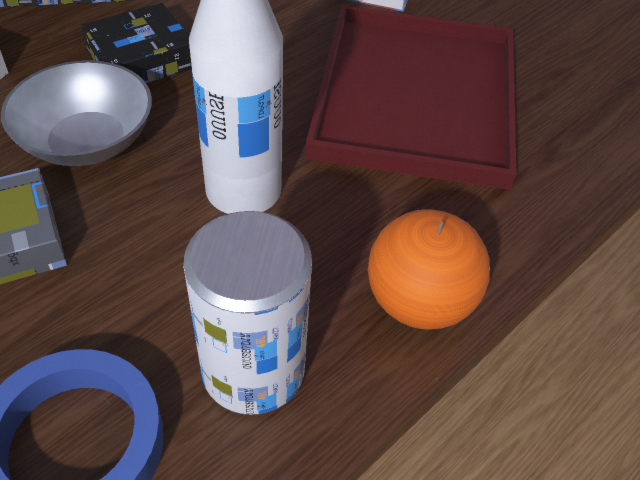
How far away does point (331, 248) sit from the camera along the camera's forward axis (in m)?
0.520

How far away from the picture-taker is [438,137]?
1.965 ft

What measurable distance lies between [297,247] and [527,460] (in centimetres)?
87.0

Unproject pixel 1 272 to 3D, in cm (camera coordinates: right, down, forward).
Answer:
(-21.7, 2.2, 47.6)

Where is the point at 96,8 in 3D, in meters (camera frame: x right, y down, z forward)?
(-0.224, -0.232, 0.699)

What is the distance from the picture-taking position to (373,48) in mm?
675

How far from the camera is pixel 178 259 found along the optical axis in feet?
1.660

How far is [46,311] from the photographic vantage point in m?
0.473

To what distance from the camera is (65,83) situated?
58.9cm

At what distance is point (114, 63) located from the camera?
601mm

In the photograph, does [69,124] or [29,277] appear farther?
[69,124]

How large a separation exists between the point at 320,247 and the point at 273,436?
0.151m

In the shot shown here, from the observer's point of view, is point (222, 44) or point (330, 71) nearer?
point (222, 44)

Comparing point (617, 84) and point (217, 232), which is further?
point (617, 84)

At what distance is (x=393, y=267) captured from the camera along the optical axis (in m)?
0.435

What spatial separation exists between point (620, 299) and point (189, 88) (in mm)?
981

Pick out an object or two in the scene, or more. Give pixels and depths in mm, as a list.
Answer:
- tray (418, 98): 631 mm
- can (250, 308): 340 mm

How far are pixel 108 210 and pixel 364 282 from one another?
203 millimetres
